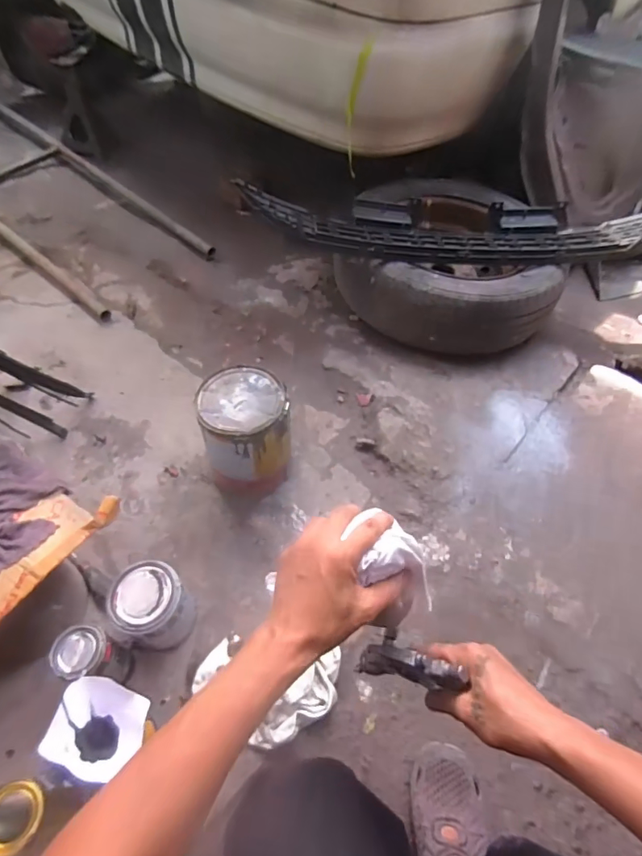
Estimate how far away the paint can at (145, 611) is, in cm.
75.3
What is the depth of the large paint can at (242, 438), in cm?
90.9
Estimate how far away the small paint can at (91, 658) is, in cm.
70.2
